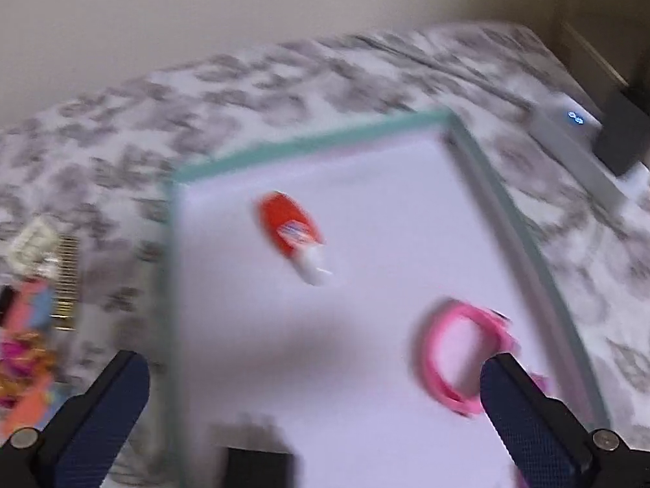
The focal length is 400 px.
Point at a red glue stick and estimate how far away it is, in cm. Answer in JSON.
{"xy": [291, 228], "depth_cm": 26.1}
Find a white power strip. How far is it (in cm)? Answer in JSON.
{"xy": [582, 150], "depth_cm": 26.1}
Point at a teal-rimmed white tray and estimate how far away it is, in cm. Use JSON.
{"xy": [305, 142], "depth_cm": 30.1}
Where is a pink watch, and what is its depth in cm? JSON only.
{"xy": [463, 357], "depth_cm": 21.6}
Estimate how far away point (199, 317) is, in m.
0.257
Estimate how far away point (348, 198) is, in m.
0.294
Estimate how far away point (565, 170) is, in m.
0.285
